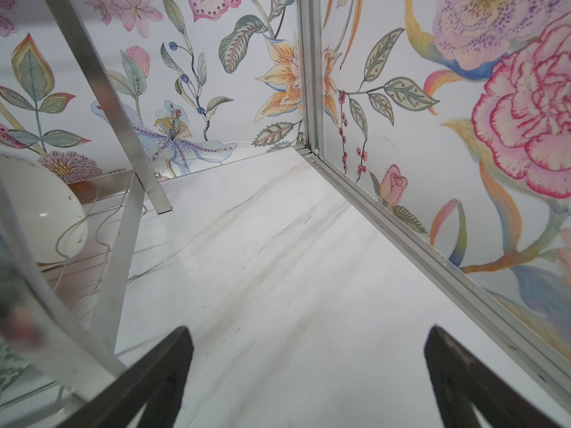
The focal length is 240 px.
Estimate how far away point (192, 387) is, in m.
0.187
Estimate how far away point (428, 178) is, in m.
0.316
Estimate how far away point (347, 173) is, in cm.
50.7
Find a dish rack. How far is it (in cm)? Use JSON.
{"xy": [52, 309], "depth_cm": 10.7}
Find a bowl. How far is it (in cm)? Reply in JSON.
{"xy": [47, 207], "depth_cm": 27.8}
